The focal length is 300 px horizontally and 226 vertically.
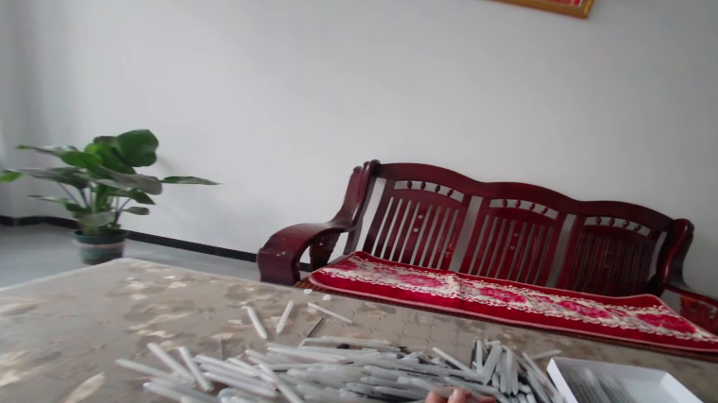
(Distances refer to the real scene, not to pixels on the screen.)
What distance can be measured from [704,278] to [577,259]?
656mm

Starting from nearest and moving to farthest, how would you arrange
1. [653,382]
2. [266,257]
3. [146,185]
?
[653,382], [266,257], [146,185]

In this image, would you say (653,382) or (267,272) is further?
(267,272)

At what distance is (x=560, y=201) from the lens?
4.289 ft

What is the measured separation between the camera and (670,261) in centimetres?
106.9

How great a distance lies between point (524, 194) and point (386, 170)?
70.7 centimetres

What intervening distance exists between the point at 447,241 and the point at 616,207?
0.91m

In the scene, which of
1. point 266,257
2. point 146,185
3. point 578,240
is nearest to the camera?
point 266,257

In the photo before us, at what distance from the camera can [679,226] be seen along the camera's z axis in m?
1.06

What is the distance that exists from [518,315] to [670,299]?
38.90 inches

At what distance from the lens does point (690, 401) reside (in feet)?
1.03

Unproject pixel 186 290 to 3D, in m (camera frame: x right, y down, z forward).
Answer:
(-0.346, 0.254, 0.745)

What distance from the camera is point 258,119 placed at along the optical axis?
175.6 centimetres

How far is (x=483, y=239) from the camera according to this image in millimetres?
1358

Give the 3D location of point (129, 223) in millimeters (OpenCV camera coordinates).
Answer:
(-1120, 179, 1987)

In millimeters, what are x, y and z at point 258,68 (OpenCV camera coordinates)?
(-420, -809, 1741)

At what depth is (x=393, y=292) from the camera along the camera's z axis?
39.21 inches

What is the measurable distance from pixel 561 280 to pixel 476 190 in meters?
0.75

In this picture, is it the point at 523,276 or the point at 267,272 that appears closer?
the point at 267,272

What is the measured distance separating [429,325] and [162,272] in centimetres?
63.4

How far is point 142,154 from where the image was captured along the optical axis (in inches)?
72.01

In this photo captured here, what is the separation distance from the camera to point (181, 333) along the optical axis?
1.895ft

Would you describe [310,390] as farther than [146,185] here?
No
